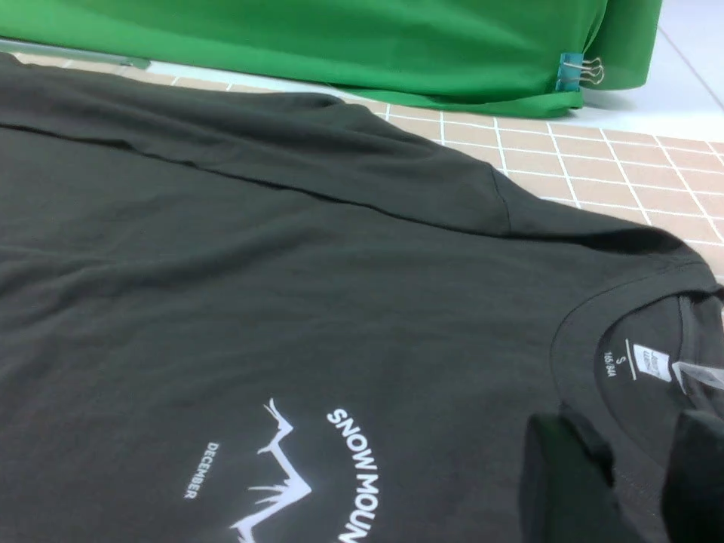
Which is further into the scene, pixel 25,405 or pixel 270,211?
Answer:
pixel 270,211
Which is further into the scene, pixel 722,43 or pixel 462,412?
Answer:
pixel 722,43
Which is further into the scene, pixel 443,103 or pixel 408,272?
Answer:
pixel 443,103
